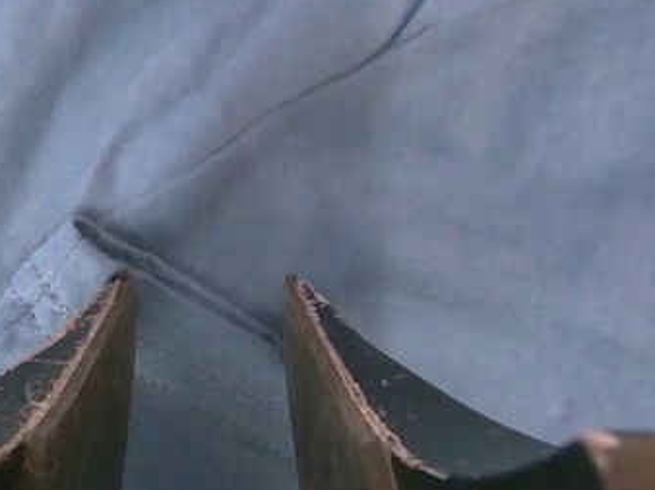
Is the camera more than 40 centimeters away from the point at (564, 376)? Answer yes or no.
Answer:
no
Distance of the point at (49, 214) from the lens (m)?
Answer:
0.151
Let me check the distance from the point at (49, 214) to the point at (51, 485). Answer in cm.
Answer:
9.1
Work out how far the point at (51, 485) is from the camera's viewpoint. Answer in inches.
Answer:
2.8
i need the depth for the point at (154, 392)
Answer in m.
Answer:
0.158
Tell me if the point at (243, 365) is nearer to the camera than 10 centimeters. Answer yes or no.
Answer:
no
